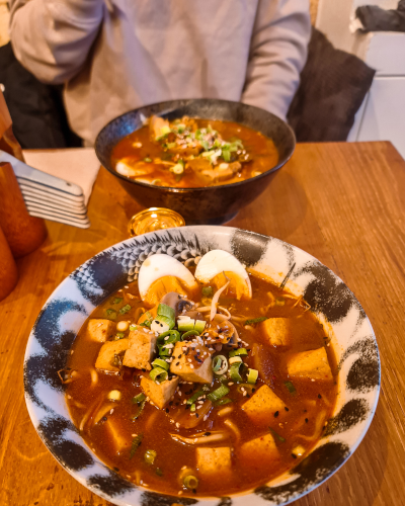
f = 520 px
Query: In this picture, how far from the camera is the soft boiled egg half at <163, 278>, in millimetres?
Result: 407 mm
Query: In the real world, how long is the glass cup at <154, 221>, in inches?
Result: 1.9 in
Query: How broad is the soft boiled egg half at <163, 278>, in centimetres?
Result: 4.3 cm
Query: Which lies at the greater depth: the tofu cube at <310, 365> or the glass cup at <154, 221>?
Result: the glass cup
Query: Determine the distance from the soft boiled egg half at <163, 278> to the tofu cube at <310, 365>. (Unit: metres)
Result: 0.131 m
